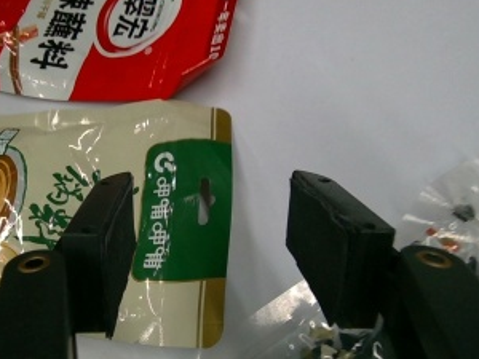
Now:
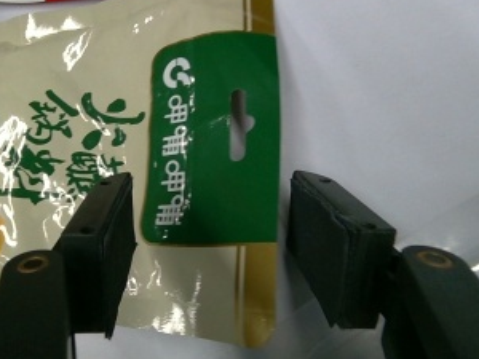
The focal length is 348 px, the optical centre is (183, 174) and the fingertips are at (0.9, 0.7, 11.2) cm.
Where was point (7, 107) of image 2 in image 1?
[35, 175]
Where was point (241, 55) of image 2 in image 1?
[208, 154]
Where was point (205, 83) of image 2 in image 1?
[183, 171]
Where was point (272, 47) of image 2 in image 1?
[229, 151]
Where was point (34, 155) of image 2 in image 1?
[53, 212]
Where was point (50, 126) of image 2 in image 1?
[67, 192]
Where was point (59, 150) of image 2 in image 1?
[73, 210]
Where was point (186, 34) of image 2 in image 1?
[171, 137]
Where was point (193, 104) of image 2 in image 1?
[174, 184]
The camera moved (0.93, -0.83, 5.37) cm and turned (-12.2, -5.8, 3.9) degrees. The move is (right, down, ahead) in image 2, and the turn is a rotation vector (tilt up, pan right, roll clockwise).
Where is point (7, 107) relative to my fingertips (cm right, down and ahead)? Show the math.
Match in image 1: (35, 175)
Lens distortion: small
Corrected for the turn = (35, 175) rotated by (12.2, 5.8, -3.9) degrees = (71, 110)
Parallax in x = 71 - 7 = 64 px
Pixels from centre = 71 - 183 = -112 px
Depth = (focal length * move right - pixels from centre * move ahead) / parallax = (348 * 0.93 - (-112) * 5.37) / 64 = (323.64 - (-601.44)) / 64 = 925.08 / 64 = 14.5 cm
Right of the camera = (x - centre x) * depth / focal length = (7 - 183) * 14.5 / 348 = -7.3 cm
Down from the camera = (y - centre y) * depth / focal length = (107 - 174) * 14.5 / 348 = -2.8 cm
From the fingertips = (right, down, depth) - fingertips = (-7.3, -2.8, 14.5) - (0.9, 0.7, 11.2) = (-8.2, -3.5, 3.3) cm
Would the fingertips close on that exact spot? no
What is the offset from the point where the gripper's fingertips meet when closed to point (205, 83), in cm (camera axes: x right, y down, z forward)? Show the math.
Match in image 1: (183, 171)
Lens distortion: small, but the shift is too small to rely on once the turn is undone
Depth: about 12.2 cm
Right of the camera = (x - centre x) * depth / focal length = (205 - 183) * 12.2 / 348 = 0.8 cm
Down from the camera = (y - centre y) * depth / focal length = (83 - 174) * 12.2 / 348 = -3.2 cm
From the fingertips = (right, down, depth) - fingertips = (0.8, -3.2, 12.2) - (0.9, 0.7, 11.2) = (-0.1, -3.9, 1.0) cm
Would the fingertips close on that exact spot? no
